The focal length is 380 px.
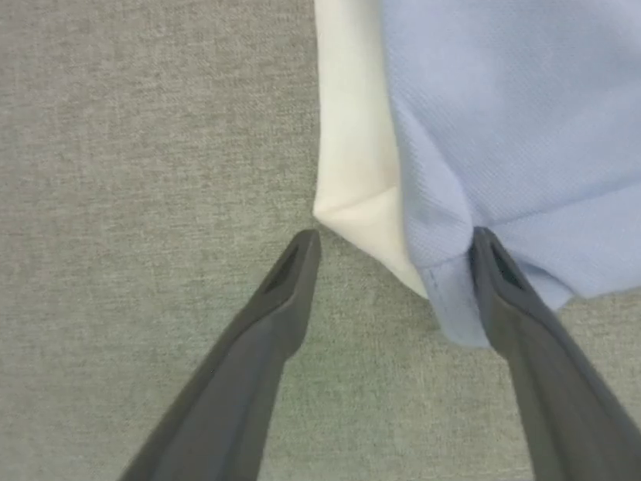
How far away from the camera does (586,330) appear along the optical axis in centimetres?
10.4

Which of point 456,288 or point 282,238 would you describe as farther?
point 282,238

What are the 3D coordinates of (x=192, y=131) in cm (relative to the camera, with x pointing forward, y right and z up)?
(11.9, -3.8, 3.3)

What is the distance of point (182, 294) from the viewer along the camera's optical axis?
5.04 inches

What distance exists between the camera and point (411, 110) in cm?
9.7

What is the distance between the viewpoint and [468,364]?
114 millimetres

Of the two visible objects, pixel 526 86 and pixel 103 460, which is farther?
pixel 103 460

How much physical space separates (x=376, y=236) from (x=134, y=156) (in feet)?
0.26

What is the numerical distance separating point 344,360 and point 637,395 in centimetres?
9.4

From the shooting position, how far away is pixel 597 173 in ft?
0.30

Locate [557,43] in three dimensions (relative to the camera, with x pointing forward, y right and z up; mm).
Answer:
(87, 63, 52)

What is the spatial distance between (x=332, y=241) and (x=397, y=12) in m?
0.07

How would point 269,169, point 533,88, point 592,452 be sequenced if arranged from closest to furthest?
point 592,452, point 533,88, point 269,169

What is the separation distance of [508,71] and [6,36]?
0.16m

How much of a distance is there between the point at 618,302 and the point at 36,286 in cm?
18.6

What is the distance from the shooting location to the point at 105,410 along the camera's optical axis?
14.3 centimetres

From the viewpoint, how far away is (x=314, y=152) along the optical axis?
11.1 centimetres

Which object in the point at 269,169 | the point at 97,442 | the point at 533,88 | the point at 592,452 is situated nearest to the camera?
the point at 592,452

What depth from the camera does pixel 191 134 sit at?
119 mm

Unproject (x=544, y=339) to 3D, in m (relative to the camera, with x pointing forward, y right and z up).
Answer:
(0.065, 0.041, -0.019)

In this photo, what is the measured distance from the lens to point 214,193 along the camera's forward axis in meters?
0.12

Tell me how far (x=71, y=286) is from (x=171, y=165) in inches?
2.12

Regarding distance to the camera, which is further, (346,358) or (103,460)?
(103,460)
